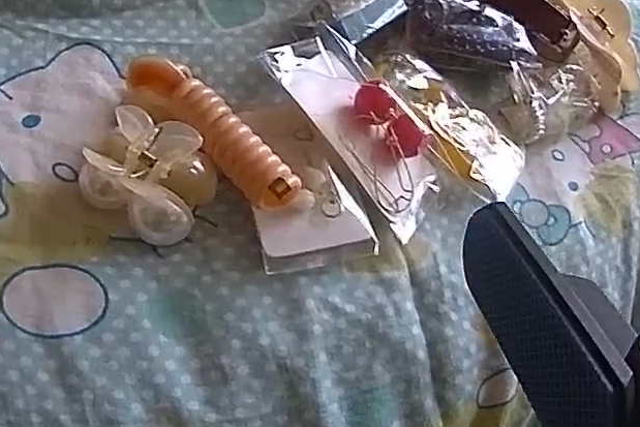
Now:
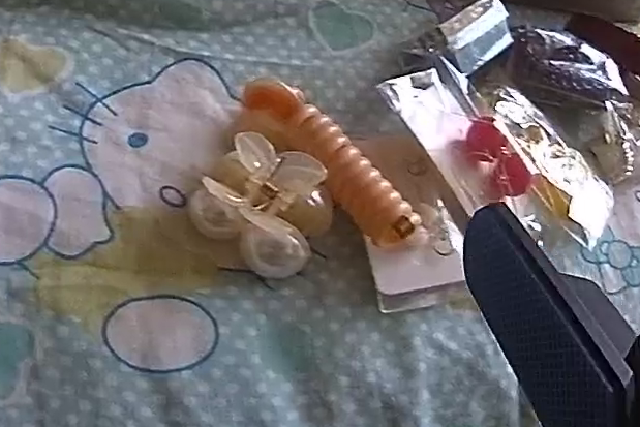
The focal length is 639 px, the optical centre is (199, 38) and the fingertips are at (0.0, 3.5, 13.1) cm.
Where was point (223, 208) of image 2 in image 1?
[107, 179]
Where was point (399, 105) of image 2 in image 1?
[280, 74]
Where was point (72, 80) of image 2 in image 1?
out of view
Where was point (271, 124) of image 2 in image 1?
[155, 99]
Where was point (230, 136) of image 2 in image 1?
[114, 112]
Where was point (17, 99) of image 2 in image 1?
out of view
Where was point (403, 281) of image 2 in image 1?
[290, 244]
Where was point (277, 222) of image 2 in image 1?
[158, 190]
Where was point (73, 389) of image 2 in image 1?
out of view
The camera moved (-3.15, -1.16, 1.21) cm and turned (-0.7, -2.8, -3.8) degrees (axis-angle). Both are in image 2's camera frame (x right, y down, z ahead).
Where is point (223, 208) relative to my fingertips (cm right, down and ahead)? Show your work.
In image 1: (107, 179)
Lens distortion: small
Without the rotation = (107, 179) rotated by (0.7, 2.8, 3.8) degrees = (130, 165)
Disparity in x = 130 - 223 = -93 px
Pixels from centre = 130 - 199 = -69 px
Depth = (focal length * move right - pixels from centre * move ahead) / disparity = (639 * (-3.15) - (-69) * 1.21) / (-93) = (-2012.85 - (-83.49)) / (-93) = -1929.36 / (-93) = 20.7 cm
Right of the camera ≈ 0.8 cm
Down from the camera ≈ 5.7 cm
From the fingertips = (right, down, depth) - fingertips = (0.8, 5.7, 20.7) - (0.0, 3.5, 13.1) = (0.8, 2.2, 7.6) cm
Is that point where the fingertips would close? no
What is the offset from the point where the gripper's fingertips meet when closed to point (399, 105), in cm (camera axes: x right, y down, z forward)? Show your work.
In image 1: (280, 74)
Lens distortion: too large to triangulate
Depth ≈ 22.2 cm
Right of the camera ≈ 7.2 cm
Down from the camera ≈ 2.4 cm
From the fingertips = (right, down, depth) - fingertips = (7.2, 2.4, 22.2) - (0.0, 3.5, 13.1) = (7.2, -1.1, 9.1) cm
Is that point where the fingertips would close? no
